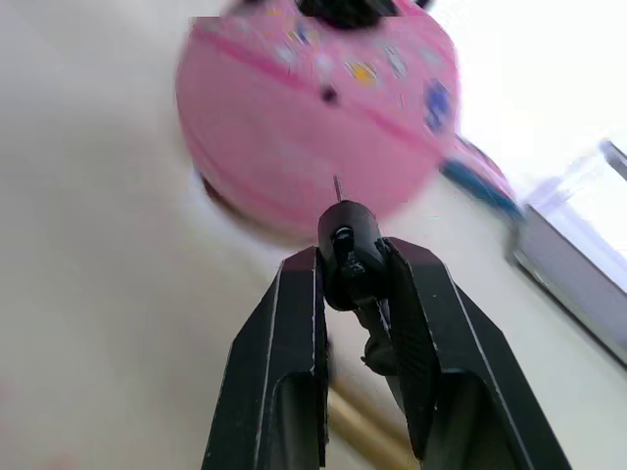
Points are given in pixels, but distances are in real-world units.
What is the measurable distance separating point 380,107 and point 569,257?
1.915 ft

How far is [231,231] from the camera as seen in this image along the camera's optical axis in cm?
26.6

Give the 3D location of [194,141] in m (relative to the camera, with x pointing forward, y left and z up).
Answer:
(0.197, 0.062, 0.045)

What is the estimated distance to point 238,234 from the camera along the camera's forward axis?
0.27m

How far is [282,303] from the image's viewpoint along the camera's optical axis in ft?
0.24

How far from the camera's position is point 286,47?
0.17 meters

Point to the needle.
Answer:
(337, 189)

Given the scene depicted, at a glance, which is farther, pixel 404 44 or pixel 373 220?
pixel 404 44

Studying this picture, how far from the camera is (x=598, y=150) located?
0.62 m

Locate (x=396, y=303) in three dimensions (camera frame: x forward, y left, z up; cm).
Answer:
(8.5, -1.8, -1.7)

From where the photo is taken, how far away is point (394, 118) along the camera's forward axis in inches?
7.53

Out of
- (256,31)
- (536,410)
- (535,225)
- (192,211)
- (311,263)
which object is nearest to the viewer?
(536,410)

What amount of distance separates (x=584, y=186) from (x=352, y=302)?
679 mm

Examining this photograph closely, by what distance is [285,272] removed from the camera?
0.272ft

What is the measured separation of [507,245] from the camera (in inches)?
21.58

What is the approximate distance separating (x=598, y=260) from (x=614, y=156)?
0.558 feet

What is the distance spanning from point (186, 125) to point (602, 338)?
56.2cm

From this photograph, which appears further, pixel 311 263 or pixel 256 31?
pixel 256 31
